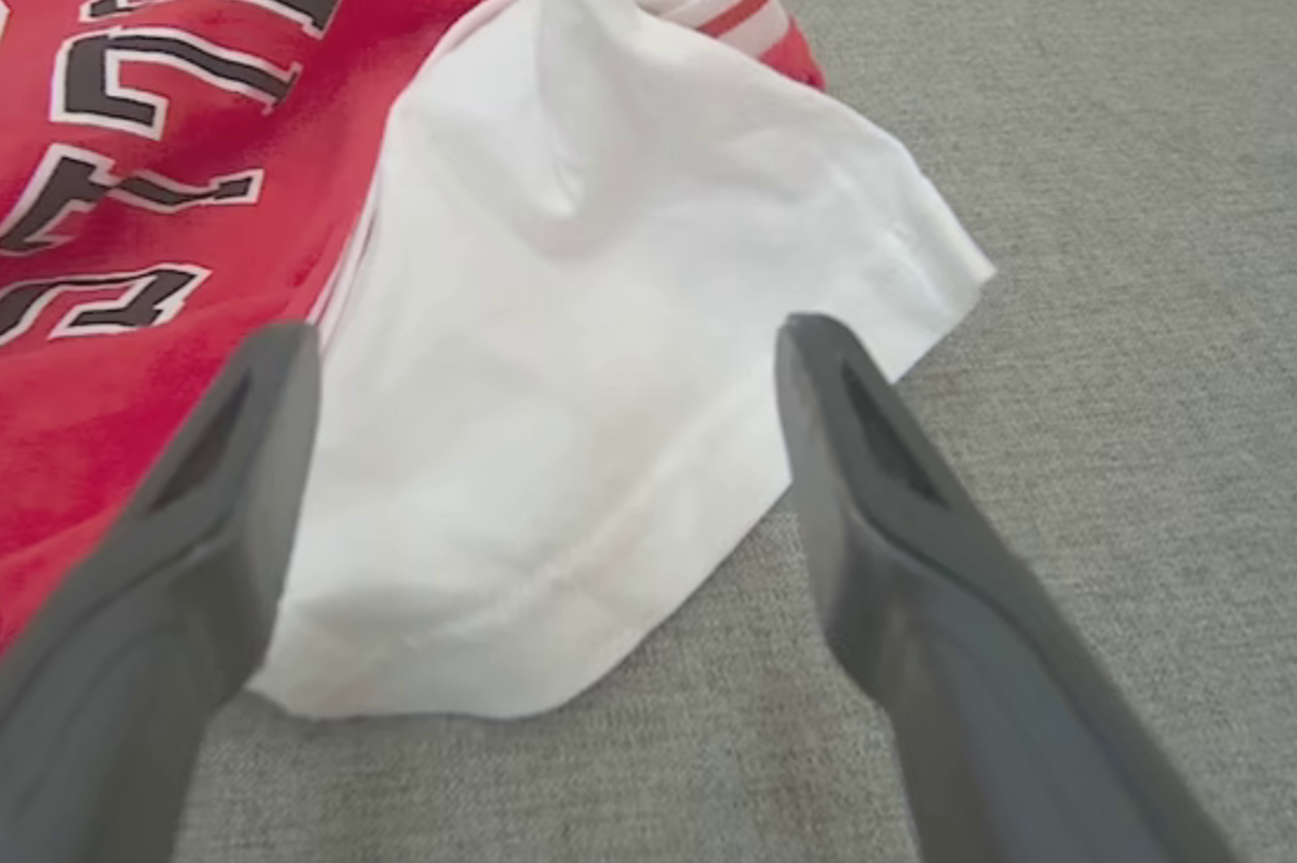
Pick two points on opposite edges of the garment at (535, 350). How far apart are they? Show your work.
True size ≈ 7.6 cm
Opposite edges: (373, 191), (733, 544)
Size in pixels = √((733 − 373)² + (544 − 191)²) = 504 px
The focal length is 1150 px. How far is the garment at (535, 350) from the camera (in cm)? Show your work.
Depth = focal length × true size ÷ size in pixels = 1150 × 7.6 ÷ 504 = 17.3 cm
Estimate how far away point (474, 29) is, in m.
0.193
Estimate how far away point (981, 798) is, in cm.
6.9
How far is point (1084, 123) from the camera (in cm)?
26.2
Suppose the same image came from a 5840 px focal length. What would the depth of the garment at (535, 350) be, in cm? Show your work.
Depth = focal length × true size ÷ size in pixels = 5840 × 7.6 ÷ 504 = 88.1 cm
